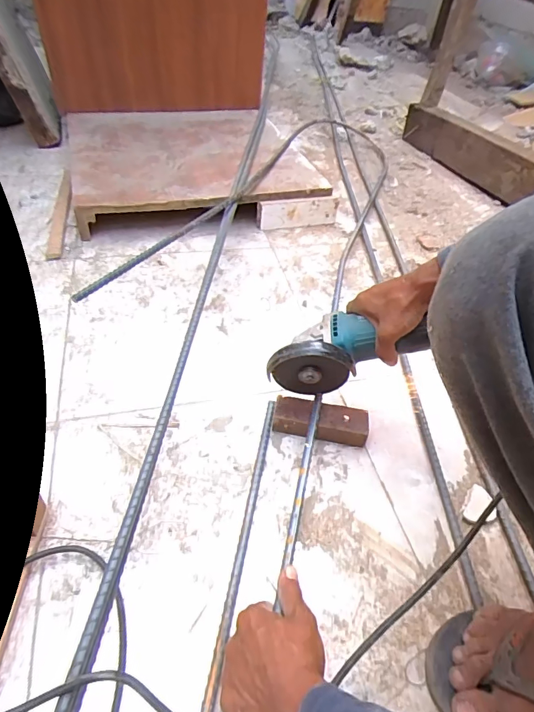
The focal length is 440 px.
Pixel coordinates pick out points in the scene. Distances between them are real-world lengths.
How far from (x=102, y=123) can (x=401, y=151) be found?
909 mm

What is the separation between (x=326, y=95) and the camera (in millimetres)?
1853

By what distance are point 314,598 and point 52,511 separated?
308mm

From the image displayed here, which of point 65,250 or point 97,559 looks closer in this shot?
point 97,559

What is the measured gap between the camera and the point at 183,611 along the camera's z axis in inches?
17.17

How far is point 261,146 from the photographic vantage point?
1144 mm

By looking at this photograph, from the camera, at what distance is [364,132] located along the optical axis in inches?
59.91

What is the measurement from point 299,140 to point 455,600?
138.4cm

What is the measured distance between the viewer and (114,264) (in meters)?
0.866

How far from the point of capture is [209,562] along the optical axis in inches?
18.58

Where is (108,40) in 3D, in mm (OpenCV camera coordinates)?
(-492, -975, 1353)

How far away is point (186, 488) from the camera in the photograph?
0.534 meters

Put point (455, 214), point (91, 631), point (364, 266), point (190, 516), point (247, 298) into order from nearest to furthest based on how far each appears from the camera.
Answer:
point (91, 631)
point (190, 516)
point (247, 298)
point (364, 266)
point (455, 214)

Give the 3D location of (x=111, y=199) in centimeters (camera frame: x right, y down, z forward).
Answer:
(-30.8, -31.1, 87.0)

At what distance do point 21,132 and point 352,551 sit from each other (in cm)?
139.3

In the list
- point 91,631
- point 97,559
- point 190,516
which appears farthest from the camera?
point 190,516

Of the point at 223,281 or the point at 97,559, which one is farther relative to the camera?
the point at 223,281

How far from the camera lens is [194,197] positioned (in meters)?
0.927

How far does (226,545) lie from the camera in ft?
1.593

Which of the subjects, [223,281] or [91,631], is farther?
[223,281]

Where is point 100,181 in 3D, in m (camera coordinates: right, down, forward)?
(-0.355, -0.372, 0.932)

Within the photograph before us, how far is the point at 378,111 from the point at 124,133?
3.504 ft

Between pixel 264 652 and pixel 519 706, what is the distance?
227 millimetres
